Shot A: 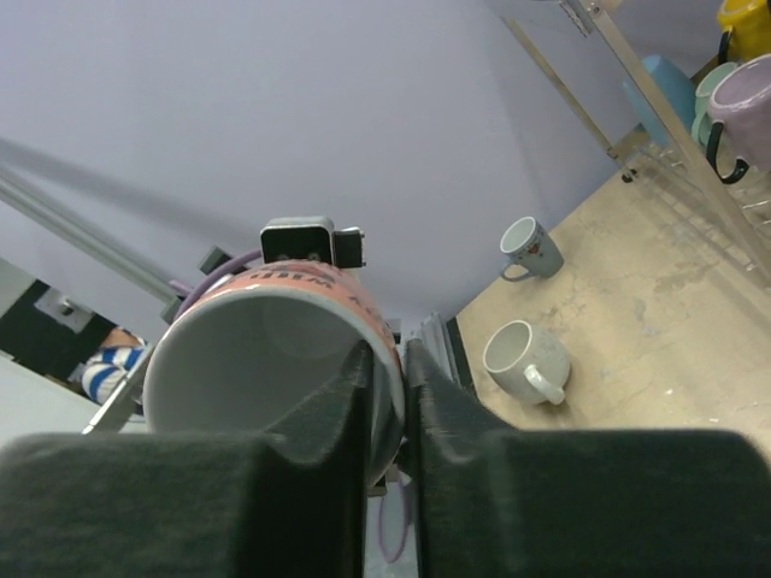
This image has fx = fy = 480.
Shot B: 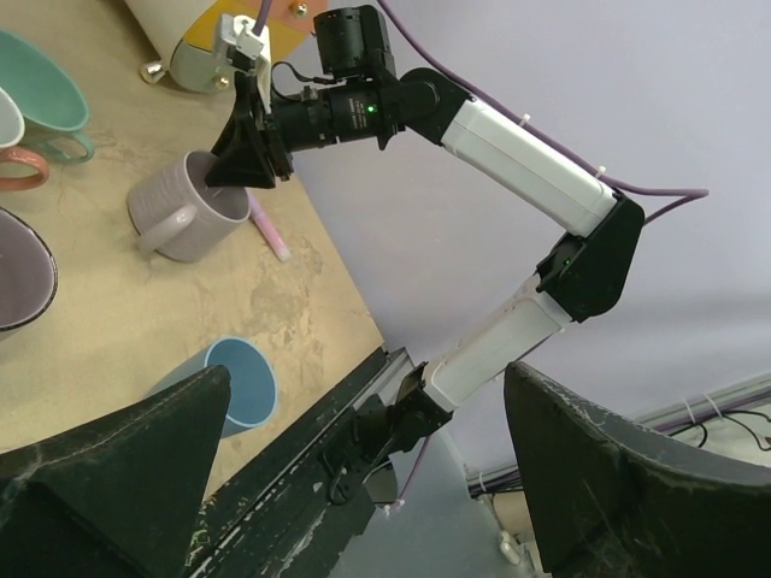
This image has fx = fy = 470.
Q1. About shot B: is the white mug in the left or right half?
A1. left

